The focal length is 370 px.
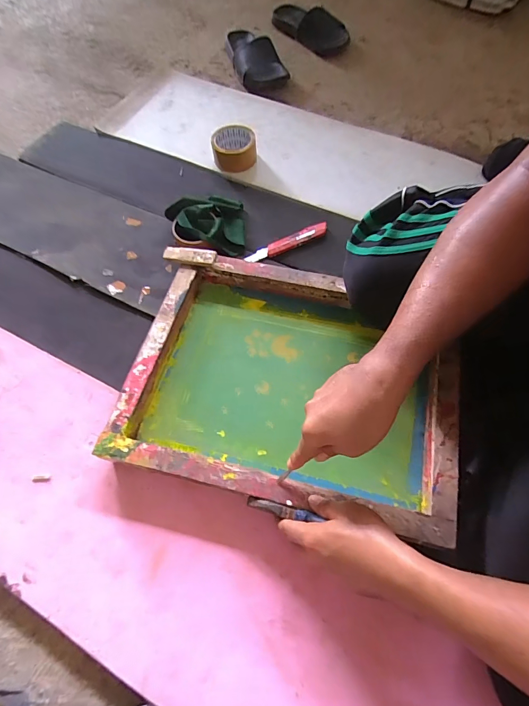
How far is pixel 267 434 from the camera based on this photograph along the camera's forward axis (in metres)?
0.537

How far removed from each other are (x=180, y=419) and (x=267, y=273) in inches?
10.73

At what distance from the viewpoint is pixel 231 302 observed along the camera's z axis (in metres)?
0.641

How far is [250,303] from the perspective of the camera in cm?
64.1

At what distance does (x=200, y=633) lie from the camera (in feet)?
1.424

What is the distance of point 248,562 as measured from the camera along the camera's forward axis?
0.470 metres

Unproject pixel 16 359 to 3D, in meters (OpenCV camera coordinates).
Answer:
(-0.396, 0.010, 0.605)

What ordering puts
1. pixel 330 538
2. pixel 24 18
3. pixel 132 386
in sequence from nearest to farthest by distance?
1. pixel 330 538
2. pixel 132 386
3. pixel 24 18

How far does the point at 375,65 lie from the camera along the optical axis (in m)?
0.935

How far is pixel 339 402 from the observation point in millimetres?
375

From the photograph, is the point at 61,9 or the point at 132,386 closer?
the point at 132,386

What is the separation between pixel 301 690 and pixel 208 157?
2.989 feet

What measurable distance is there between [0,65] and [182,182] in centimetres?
71.2

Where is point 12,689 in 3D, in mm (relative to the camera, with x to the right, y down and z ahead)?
(-287, 384, 434)

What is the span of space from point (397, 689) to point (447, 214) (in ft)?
1.793

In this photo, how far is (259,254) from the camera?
26.86 inches

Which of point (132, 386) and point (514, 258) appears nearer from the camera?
point (514, 258)

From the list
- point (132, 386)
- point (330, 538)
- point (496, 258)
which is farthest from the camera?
point (132, 386)

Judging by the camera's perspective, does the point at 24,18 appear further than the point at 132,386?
Yes

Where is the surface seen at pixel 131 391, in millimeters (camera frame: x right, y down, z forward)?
(-186, 53, 528)

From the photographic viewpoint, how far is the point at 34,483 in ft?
1.707

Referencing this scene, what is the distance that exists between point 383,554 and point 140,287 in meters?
0.553

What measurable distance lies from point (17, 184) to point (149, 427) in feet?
2.095
